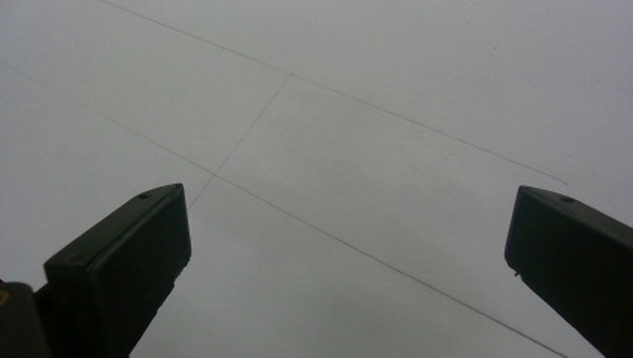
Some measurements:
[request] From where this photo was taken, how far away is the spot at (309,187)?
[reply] ~7.6 in
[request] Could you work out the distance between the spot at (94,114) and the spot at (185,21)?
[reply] ~4.1 in
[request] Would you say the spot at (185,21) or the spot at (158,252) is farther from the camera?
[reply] the spot at (185,21)
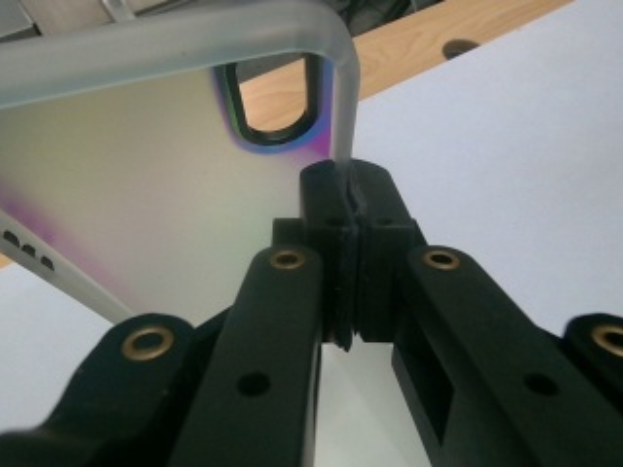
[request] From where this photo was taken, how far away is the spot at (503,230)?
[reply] ~12.4 in
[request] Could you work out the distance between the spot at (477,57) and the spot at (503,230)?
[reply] ~7.8 in
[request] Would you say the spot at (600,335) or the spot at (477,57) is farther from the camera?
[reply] the spot at (477,57)
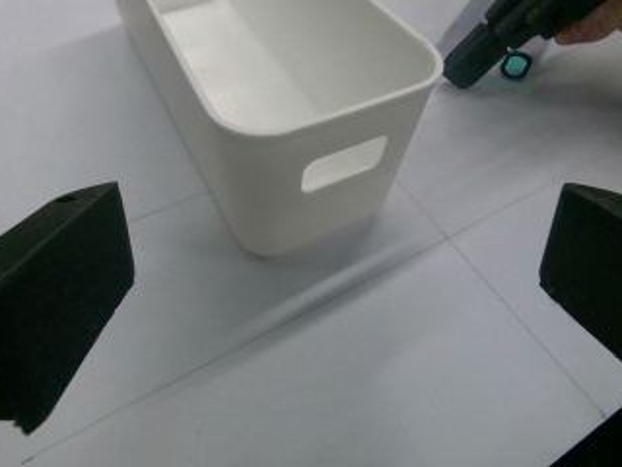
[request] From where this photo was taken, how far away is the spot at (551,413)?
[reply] ~7.2 in
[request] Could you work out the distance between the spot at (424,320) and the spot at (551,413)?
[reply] ~2.6 in
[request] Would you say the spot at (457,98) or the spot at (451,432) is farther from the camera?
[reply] the spot at (457,98)
